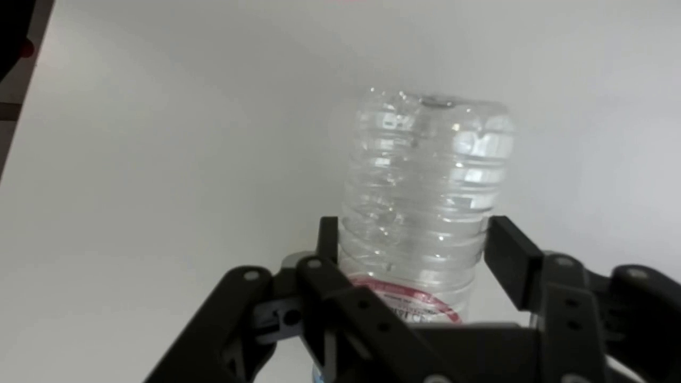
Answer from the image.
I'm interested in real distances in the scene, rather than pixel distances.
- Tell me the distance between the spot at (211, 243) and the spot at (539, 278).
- 0.16m
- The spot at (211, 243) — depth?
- 0.21m
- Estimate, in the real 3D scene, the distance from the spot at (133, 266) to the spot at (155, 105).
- 0.09m
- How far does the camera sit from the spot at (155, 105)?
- 0.20m
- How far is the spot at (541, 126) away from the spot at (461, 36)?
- 0.06m
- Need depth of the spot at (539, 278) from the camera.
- 0.13m
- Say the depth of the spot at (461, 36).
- 0.18m
